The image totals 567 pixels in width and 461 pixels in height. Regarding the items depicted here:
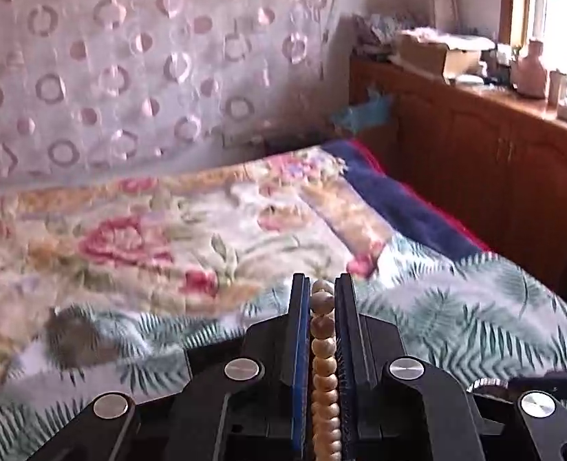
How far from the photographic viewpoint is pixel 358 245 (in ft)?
3.492

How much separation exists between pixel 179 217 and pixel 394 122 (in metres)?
1.225

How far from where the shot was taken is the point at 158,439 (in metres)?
0.071

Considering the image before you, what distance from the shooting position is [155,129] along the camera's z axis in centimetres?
200.0

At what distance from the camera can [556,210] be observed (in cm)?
126.9

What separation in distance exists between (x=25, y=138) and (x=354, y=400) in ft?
7.011

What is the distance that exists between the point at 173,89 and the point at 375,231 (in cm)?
132.9

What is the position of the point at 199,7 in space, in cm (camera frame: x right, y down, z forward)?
(-41.7, -103.7, 177.6)

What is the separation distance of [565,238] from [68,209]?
1.682m

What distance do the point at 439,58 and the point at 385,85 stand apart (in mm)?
399

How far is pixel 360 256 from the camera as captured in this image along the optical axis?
1024mm

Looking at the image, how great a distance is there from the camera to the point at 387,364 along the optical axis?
82 mm

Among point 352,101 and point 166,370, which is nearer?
point 166,370

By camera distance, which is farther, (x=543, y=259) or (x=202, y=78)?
(x=202, y=78)

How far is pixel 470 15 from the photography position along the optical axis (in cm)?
180.9

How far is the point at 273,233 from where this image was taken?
3.748ft

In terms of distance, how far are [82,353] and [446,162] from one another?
1.587m

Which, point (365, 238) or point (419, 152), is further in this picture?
point (419, 152)

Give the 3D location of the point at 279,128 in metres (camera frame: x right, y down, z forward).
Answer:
(-0.027, -0.544, 2.226)

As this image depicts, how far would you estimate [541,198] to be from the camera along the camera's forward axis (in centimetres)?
131.7

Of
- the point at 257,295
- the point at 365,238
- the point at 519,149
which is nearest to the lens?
the point at 257,295

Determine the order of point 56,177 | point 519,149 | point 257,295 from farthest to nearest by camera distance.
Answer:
1. point 56,177
2. point 519,149
3. point 257,295

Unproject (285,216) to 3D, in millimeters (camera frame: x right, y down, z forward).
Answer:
(5, -39, 1220)
